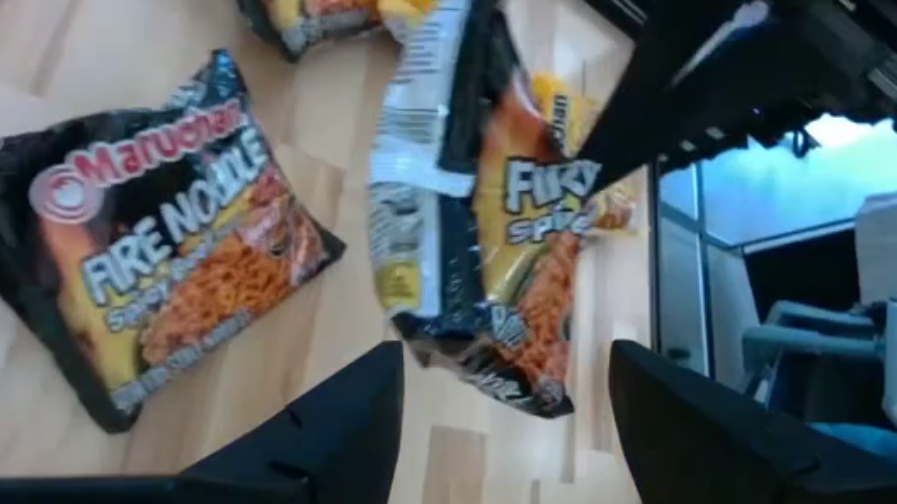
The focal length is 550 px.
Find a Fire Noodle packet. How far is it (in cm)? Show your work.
Location: (143, 232)
Endpoints: (9, 303), (249, 110)
Size in the image = √((249 − 9)² + (303 − 110)²) = 308 px
Real size ≈ 12.8 cm
Depth = focal length × real size ÷ size in the image = 550 × 12.8 ÷ 308 = 22.9 cm
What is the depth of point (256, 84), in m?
0.330
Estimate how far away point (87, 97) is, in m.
0.273
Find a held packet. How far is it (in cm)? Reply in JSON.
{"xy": [496, 213], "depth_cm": 16.0}
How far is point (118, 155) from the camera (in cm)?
21.8
